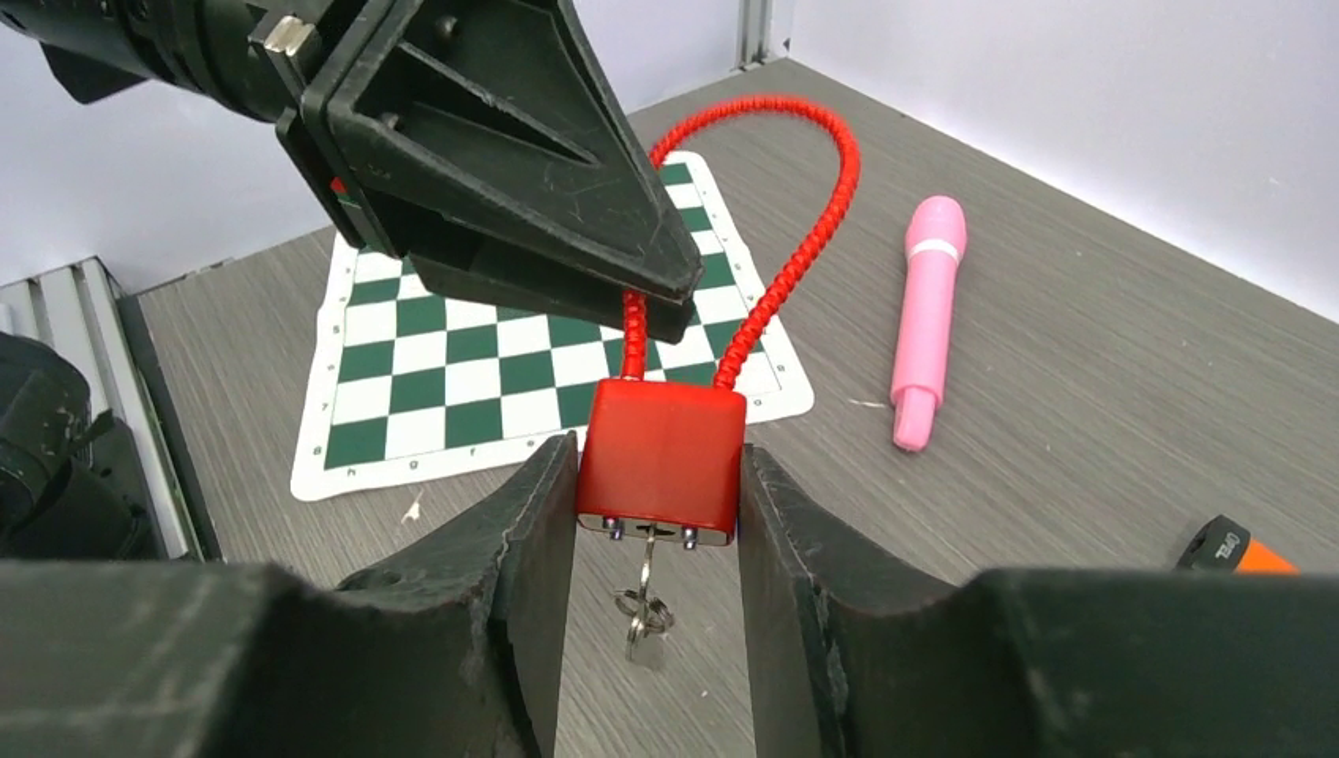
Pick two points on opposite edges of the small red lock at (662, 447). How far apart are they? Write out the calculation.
Actual size ≈ 3.0 cm
Edges: (653, 530), (670, 382)
Apparent size = √((670 − 653)² + (530 − 382)²) = 149 px
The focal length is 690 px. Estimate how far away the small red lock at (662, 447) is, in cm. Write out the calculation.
Distance = focal length × actual size / apparent size = 690 × 3.0 / 149 = 13.9 cm
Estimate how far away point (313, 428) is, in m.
0.442
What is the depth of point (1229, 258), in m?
0.545
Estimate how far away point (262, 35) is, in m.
0.135
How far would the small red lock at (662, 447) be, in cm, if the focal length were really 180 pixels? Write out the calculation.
Distance = focal length × actual size / apparent size = 180 × 3.0 / 149 = 3.6 cm
